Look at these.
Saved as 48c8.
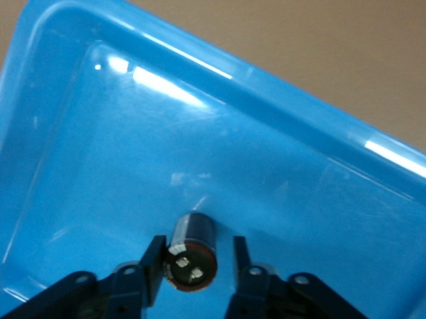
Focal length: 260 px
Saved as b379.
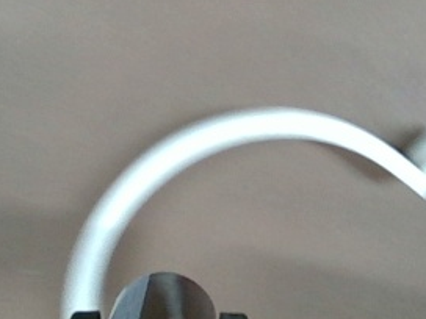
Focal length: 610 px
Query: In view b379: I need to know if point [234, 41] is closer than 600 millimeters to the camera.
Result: yes
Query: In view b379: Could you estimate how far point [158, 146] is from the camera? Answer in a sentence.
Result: The distance between the lens and point [158, 146] is 246 millimeters.
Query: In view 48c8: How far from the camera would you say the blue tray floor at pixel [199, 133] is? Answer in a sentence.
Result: Seen from the camera, the blue tray floor at pixel [199, 133] lies at a depth of 176 millimeters.
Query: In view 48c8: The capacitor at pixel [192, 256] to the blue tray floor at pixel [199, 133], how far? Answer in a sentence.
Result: distance from the capacitor at pixel [192, 256] to the blue tray floor at pixel [199, 133] is roughly 81 millimeters
